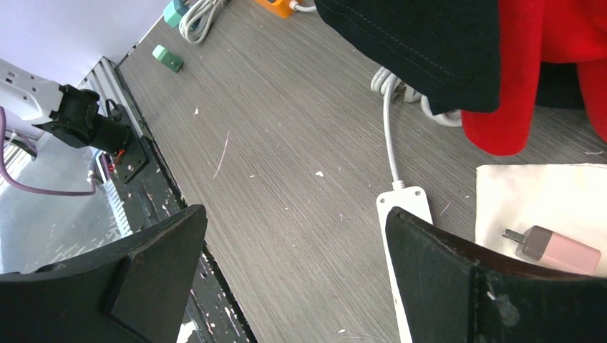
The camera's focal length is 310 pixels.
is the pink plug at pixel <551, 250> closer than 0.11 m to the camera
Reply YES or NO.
NO
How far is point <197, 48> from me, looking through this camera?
around 0.605 m
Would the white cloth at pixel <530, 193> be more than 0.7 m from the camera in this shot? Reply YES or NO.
NO
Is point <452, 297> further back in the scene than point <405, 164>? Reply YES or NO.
NO
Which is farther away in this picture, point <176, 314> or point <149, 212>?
point <149, 212>
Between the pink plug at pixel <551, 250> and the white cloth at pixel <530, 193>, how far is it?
around 0.061 m
